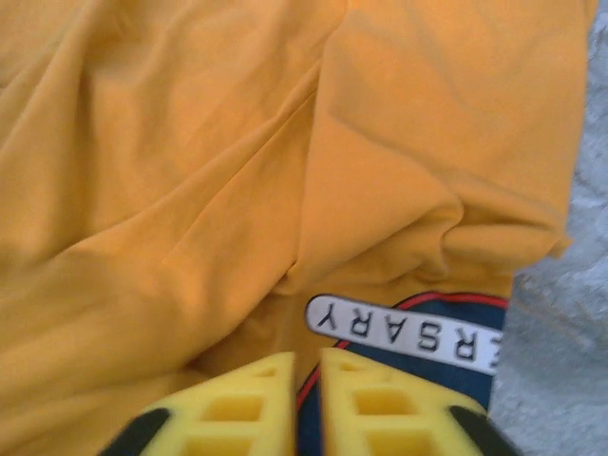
How far must I translate sideways so my jaws align with the printed graphic near x=418, y=337, in centimetres?
4.6cm to the right
Along the tool's pointing axis, how far past the tip is the printed graphic near x=418, y=337, in centimetres?
5.1cm
